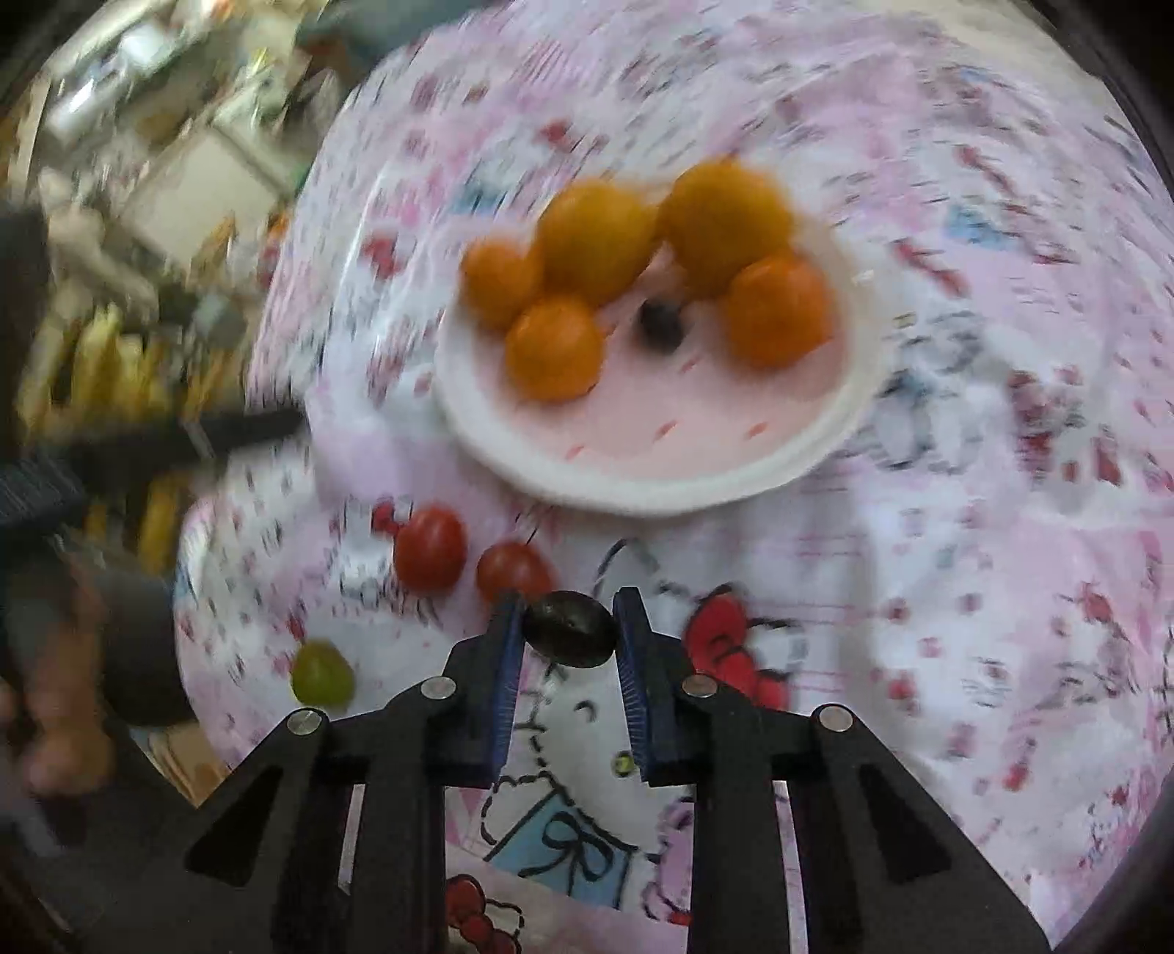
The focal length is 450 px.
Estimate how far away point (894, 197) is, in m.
0.167
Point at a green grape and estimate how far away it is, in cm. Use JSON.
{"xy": [321, 674], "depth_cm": 16.6}
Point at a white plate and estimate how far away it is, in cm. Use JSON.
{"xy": [660, 483], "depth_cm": 14.3}
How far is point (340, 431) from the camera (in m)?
0.218
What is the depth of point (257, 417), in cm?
10.6
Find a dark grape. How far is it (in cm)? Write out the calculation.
Location: (571, 629)
Opposite edges: (562, 665), (580, 593)
Span in the image = sqrt((580 - 562)^2 + (665 - 593)^2) = 74 px
Physical span: about 2.0 cm
Distance from the camera = focal length * physical span / span in the image = 450 * 2.0 / 74 = 12.2 cm
